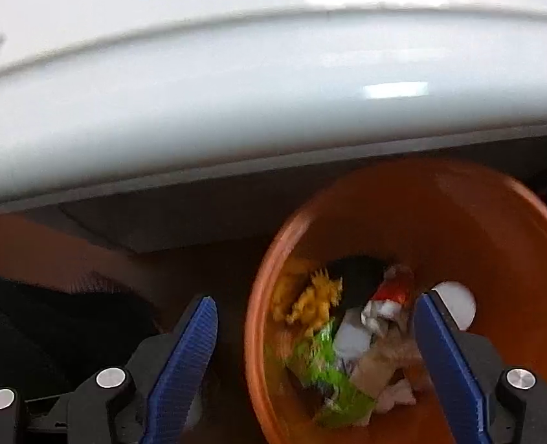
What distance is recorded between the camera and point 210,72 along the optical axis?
16.0 cm

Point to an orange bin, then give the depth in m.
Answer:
(540, 301), 0.253 m

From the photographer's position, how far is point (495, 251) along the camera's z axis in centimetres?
28.9

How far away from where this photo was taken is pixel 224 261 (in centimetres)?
48.5

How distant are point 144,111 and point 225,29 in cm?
5.7

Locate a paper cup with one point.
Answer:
(456, 301)

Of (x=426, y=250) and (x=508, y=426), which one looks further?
(x=426, y=250)

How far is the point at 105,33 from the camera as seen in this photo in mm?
170

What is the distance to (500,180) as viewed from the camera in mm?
231

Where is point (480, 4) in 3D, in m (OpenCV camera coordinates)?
(0.113, -0.122, 0.177)

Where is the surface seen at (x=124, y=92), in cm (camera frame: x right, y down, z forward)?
(-6.5, -5.5, 15.8)

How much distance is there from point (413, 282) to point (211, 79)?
0.329 metres

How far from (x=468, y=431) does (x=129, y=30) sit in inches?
8.02

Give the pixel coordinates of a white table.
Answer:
(184,42)

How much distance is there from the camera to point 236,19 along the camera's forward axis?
0.561 feet

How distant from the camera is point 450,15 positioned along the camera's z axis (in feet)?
0.569

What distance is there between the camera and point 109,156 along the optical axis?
0.491ft

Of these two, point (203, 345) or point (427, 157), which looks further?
point (427, 157)

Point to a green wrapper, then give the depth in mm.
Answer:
(330, 377), 368 mm

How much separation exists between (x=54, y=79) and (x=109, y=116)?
4.8cm

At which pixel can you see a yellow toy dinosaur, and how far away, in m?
[314, 298], 0.394 m
